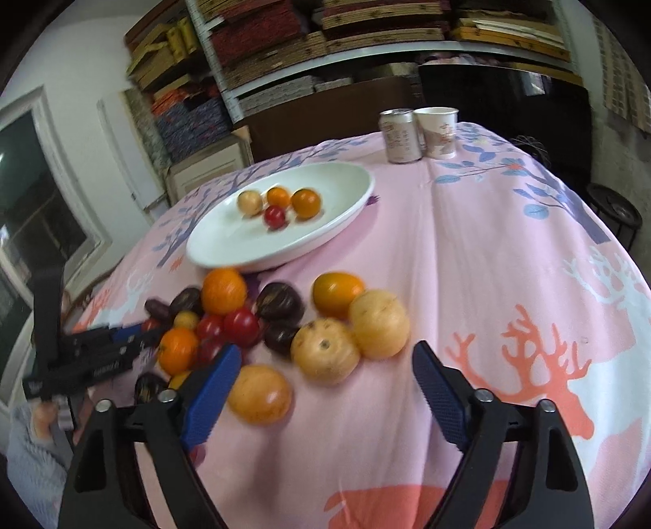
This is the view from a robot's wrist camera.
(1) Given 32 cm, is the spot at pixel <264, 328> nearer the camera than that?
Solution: yes
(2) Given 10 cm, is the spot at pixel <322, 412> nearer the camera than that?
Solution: no
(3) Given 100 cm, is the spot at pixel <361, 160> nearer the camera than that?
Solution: yes
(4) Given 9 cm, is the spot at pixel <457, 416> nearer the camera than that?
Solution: yes
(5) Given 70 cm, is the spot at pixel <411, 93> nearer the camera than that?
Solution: no
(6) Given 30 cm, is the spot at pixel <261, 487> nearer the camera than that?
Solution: yes
